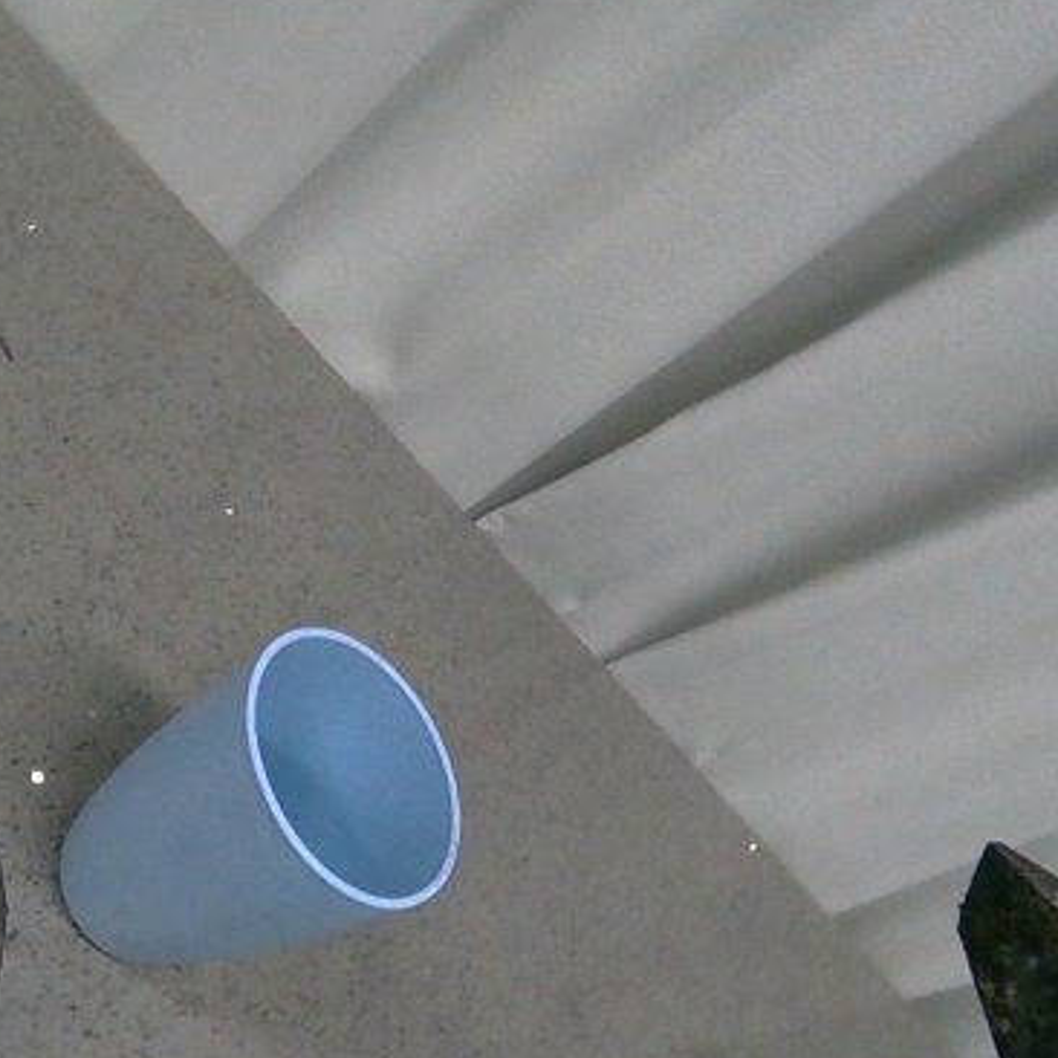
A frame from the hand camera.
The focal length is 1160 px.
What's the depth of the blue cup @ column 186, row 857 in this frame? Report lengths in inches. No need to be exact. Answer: 12 inches.
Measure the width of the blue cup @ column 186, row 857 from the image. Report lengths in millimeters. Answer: 70 millimeters.
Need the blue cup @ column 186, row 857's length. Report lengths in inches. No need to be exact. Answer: 5 inches.
